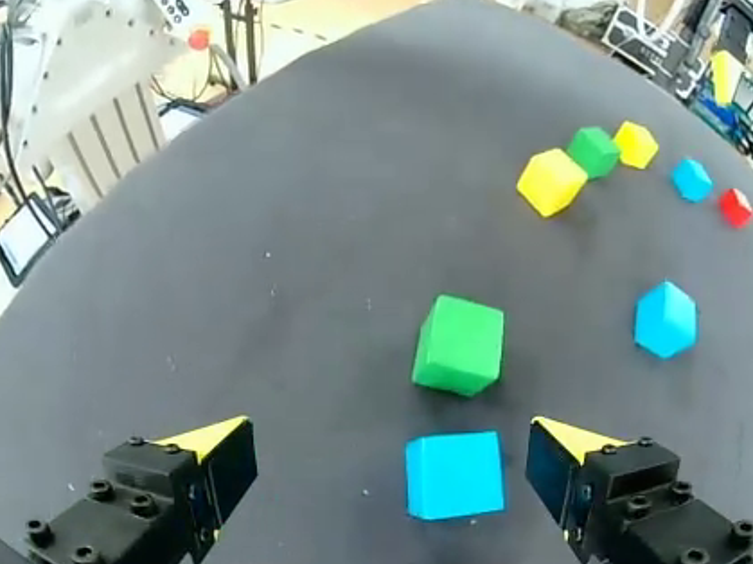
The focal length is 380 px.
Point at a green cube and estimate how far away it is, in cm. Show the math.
Location: (459, 340)
Opposite edges: (451, 391), (471, 301)
Span in the image = sqrt((471 - 451)^2 + (391 - 301)^2) = 92 px
True span: about 3.8 cm
Depth = focal length * true span / span in the image = 380 * 3.8 / 92 = 15.7 cm
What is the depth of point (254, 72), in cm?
126.0
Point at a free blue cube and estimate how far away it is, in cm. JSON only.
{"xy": [451, 469], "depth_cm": 12.0}
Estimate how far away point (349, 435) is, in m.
0.148
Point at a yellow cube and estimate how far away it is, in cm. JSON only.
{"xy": [550, 182], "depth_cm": 21.7}
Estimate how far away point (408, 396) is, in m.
0.161
